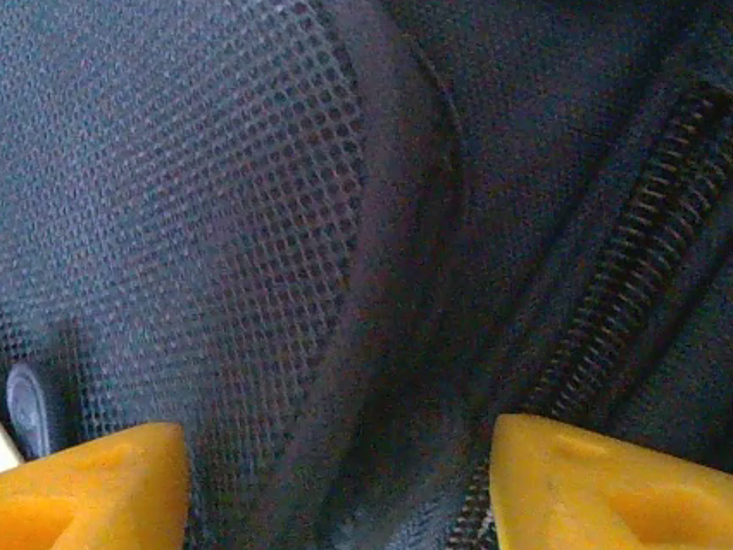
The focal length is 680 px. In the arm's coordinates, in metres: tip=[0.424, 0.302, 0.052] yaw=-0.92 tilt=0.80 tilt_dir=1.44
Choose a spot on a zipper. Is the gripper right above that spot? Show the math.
Zipper: at (659, 225)
Spot straight below the gripper: (337, 456)
Offset right in the picture ≈ 0.039 m
Offset up in the picture ≈ 0.031 m
Picture right, in the arm's axes = (cos(yaw), sin(yaw)) = (cos(-0.92), sin(-0.92)) = (0.606, -0.796)
Picture up, in the arm's axes = (-sin(yaw), cos(yaw)) = (0.796, 0.606)
Move = offset right × picture right + offset up × picture up = 0.039 × (0.606, -0.796) + 0.031 × (0.796, 0.606) = (0.048, -0.012) m
New position = tip + move = (0.424, 0.302) + (0.048, -0.012) = (0.472, 0.290) m
Length of the move = √(0.048² + (-0.012)²) = 0.049 m
Lined up (within 0.02 m)? 0.049 ≥ 0.02, so no
